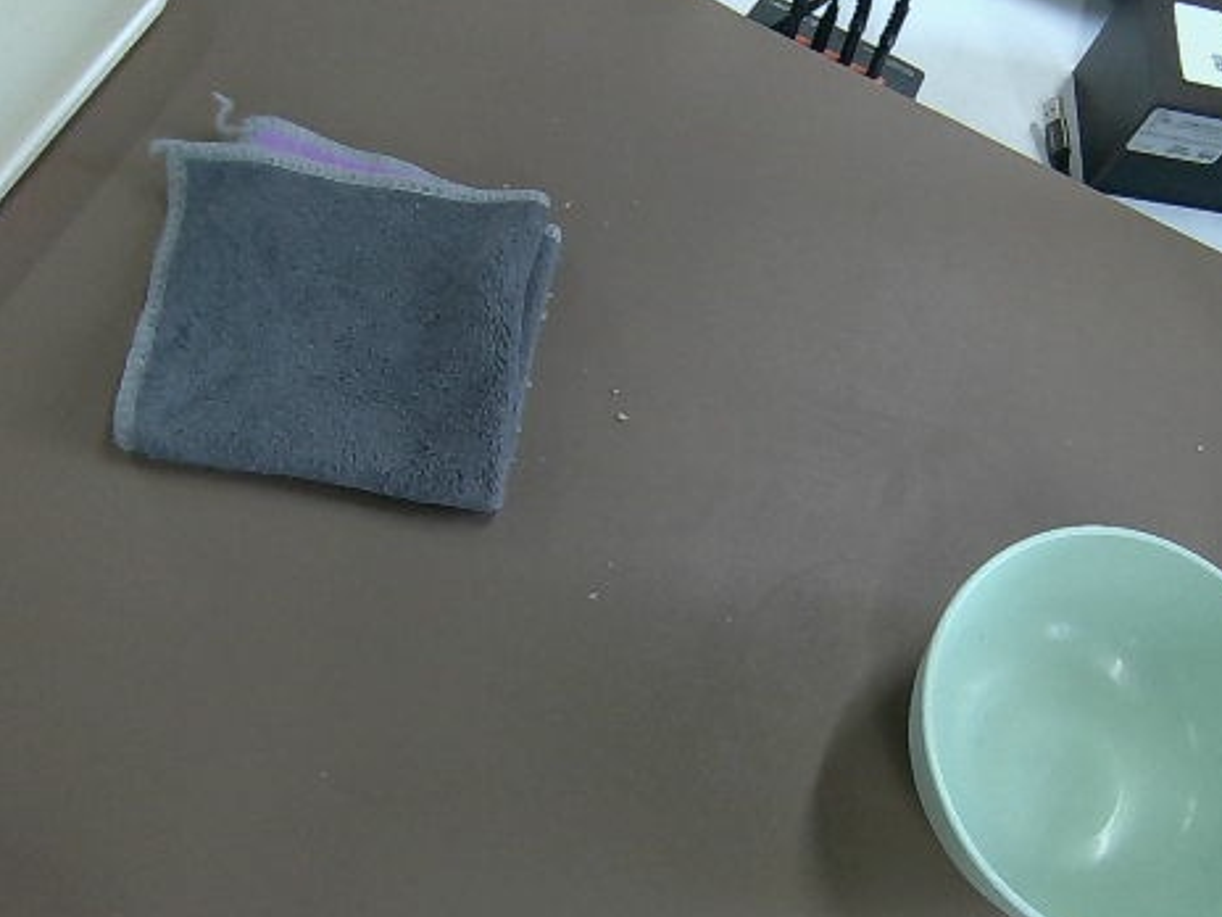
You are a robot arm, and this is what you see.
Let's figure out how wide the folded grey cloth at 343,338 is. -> I'd say 12.7 centimetres.
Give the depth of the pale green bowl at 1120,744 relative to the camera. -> 41.3 centimetres or so.
